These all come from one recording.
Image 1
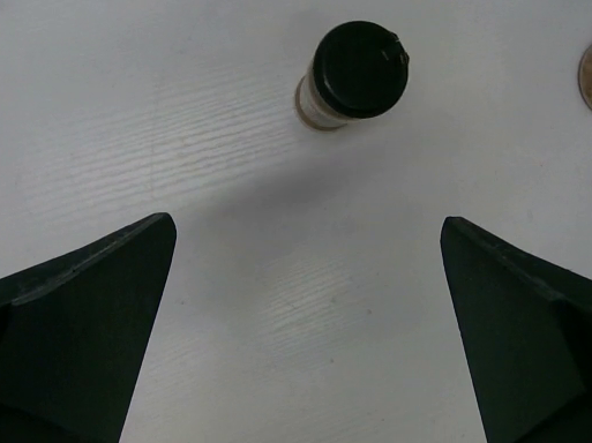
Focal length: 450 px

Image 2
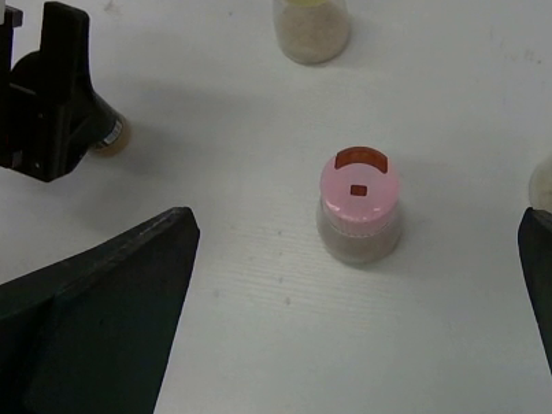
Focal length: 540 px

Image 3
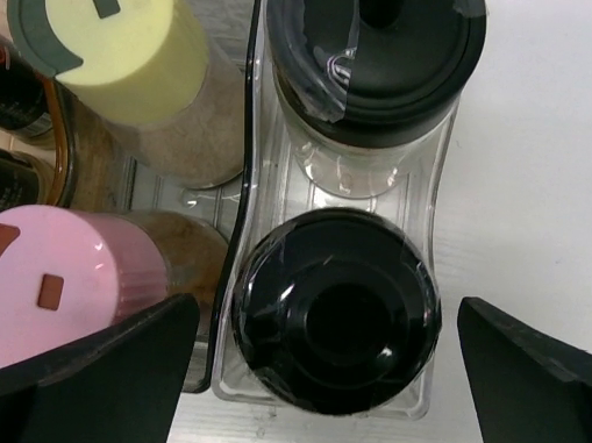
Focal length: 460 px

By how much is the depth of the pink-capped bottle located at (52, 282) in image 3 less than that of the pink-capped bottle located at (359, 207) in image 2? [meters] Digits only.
0.184
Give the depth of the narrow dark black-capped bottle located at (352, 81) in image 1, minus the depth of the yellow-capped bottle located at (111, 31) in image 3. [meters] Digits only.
0.053
